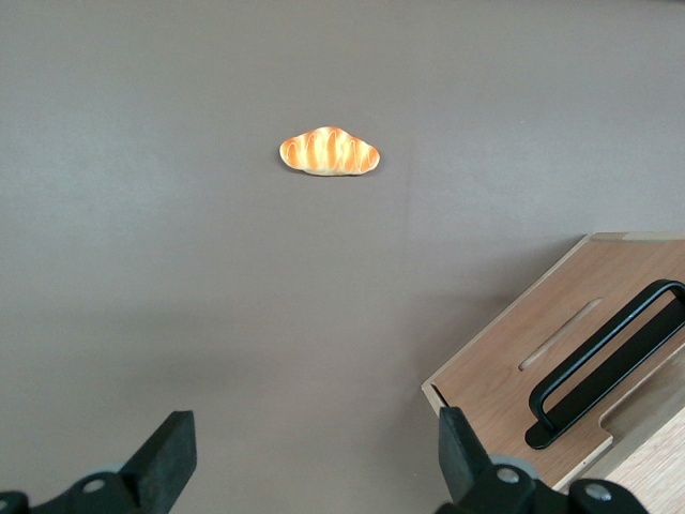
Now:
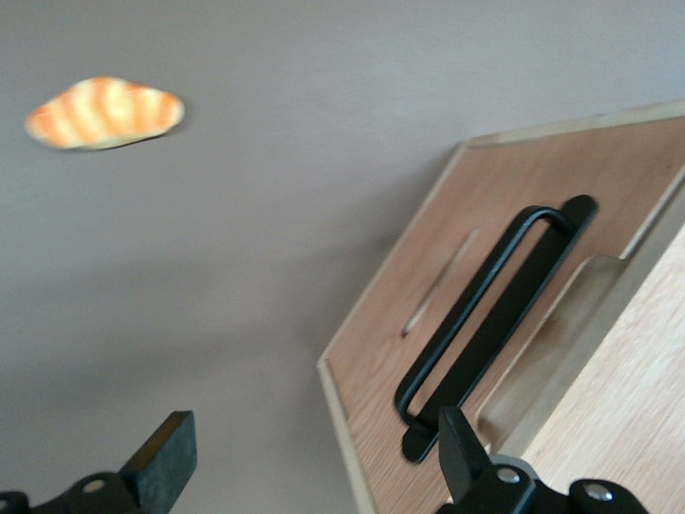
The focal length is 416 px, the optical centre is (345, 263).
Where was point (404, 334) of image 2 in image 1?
[520, 369]
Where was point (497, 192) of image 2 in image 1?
[621, 275]
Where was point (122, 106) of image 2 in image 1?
[343, 150]
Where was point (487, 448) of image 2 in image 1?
[608, 440]
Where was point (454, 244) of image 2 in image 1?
[576, 308]
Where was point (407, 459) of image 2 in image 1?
[530, 447]
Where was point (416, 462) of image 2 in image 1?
[539, 448]
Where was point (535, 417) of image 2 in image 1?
[655, 421]
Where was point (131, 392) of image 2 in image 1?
[271, 363]
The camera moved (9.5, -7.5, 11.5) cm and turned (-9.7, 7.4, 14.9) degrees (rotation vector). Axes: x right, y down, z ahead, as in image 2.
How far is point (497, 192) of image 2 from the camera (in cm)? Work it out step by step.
In image 1: (621, 275)
Lens distortion: small
Without the rotation = (621, 275) rotated by (9.7, -7.4, -14.9) degrees = (540, 145)
Disparity in y = 145 - 192 = -47 px
Pixels from centre = 145 - 263 = -118 px
Depth = (focal length * move down - pixels from centre * move ahead) / disparity = (416 * (-7.5) - (-118) * 11.5) / (-47) = (-3120 - (-1357)) / (-47) = -1763 / (-47) = 37.5 cm
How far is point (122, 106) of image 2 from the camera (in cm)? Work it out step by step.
In image 1: (343, 150)
Lens distortion: small
Without the rotation = (343, 150) rotated by (9.7, -7.4, -14.9) degrees = (247, 80)
Disparity in x = 247 - 122 = 125 px
Pixels from centre = 247 - 345 = -98 px
Depth = (focal length * move right - pixels from centre * move ahead) / disparity = (416 * 9.5 - (-98) * 11.5) / 125 = (3952 - (-1127)) / 125 = 5079 / 125 = 40.6 cm
